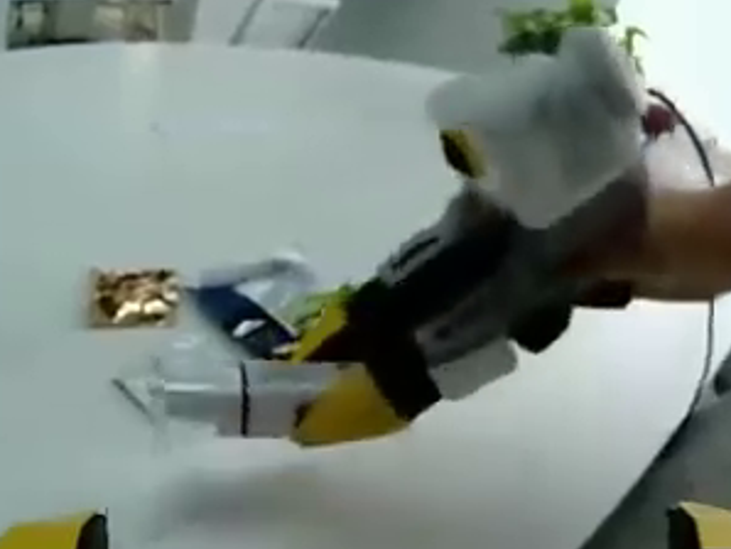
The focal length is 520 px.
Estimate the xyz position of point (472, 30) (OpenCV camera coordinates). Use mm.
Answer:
(617, -1431, 2756)

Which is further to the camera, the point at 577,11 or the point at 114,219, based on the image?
the point at 577,11

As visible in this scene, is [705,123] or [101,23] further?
[101,23]

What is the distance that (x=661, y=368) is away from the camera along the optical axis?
1.414ft

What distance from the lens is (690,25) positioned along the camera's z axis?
1.943 metres

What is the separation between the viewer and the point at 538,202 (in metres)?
0.176

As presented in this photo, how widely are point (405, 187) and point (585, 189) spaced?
1.503 feet

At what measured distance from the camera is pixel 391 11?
303.6cm

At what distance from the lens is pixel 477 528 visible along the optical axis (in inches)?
9.90

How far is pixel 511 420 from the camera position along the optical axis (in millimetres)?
330

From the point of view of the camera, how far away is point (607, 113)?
0.516 feet

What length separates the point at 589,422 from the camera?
34.5cm

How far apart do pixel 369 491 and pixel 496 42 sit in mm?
2922

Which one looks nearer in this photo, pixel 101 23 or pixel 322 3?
pixel 322 3

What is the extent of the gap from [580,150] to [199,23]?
113.24 inches

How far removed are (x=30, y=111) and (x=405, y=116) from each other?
0.640 meters

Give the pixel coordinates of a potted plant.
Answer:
[567,25]

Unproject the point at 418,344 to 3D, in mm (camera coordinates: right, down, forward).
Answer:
(21, 28, 205)
